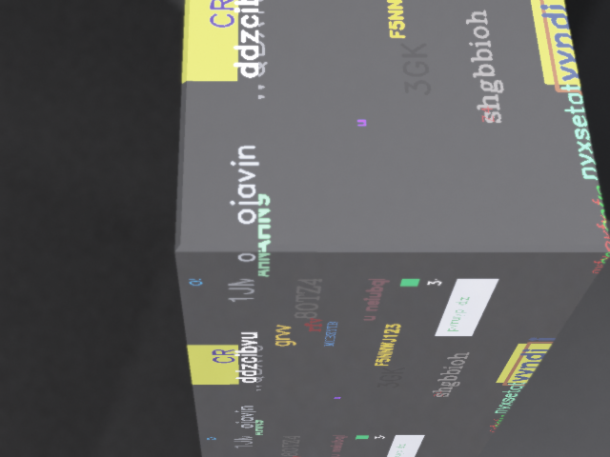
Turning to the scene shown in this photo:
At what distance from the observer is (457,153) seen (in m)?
0.152

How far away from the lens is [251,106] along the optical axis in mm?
154

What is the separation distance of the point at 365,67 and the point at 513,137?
2.5cm

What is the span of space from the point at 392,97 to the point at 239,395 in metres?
0.068

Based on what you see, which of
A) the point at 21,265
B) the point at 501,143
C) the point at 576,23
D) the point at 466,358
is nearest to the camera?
the point at 501,143

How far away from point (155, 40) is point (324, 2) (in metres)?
0.352

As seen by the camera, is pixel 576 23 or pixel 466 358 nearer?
pixel 466 358

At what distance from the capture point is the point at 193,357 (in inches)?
6.93

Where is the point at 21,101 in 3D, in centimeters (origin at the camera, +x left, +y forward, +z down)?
(13.2, 48.2, -5.9)

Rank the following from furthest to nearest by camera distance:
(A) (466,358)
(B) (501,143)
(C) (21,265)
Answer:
(C) (21,265) > (A) (466,358) > (B) (501,143)

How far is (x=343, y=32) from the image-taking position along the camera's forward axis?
0.531 ft

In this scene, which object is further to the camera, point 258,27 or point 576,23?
point 576,23

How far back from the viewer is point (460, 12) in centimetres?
16.5

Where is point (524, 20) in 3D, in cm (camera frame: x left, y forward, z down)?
(-3.5, 16.5, -3.3)

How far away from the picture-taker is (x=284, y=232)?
0.144 metres

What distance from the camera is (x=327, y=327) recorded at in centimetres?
16.6

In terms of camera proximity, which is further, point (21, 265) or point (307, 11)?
point (21, 265)

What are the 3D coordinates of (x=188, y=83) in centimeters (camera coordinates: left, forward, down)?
(1.8, 15.6, -2.2)

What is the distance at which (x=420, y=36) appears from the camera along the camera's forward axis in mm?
162

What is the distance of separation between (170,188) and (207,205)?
32.1cm

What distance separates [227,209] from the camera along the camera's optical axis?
14.5 centimetres

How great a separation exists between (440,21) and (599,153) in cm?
29.0

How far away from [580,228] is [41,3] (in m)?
0.418
